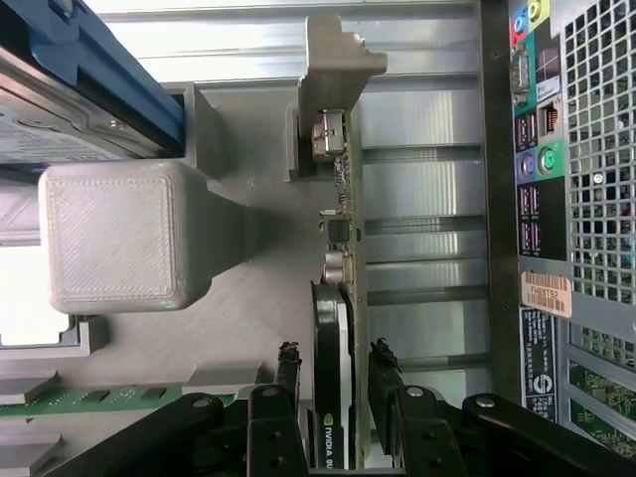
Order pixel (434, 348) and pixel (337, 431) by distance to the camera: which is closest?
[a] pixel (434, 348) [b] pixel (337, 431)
[b]
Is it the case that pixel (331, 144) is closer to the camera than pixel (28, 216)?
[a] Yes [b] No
[a]
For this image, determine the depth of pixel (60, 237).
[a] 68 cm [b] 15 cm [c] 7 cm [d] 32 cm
[c]
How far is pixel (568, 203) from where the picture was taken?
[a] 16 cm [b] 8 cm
[a]
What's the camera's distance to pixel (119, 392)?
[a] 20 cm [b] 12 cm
[a]
